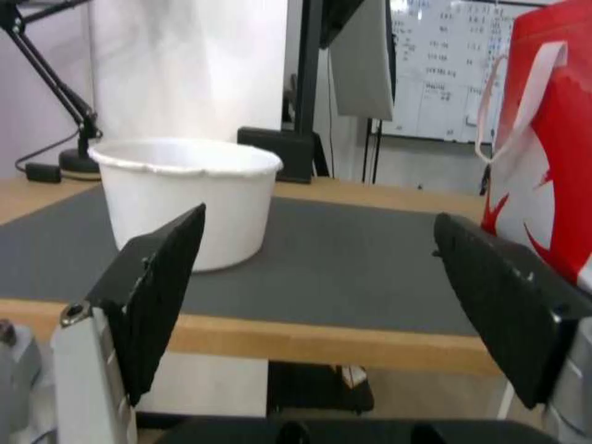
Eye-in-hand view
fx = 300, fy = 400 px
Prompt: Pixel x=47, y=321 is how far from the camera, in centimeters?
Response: 27 centimeters

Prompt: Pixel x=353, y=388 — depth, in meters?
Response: 1.28 meters

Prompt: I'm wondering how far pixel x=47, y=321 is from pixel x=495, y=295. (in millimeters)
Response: 348 millimeters

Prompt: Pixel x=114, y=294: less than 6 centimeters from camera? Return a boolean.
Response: False

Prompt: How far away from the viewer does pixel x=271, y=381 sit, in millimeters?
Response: 1271 millimeters

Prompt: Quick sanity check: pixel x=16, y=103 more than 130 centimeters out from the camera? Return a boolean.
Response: False

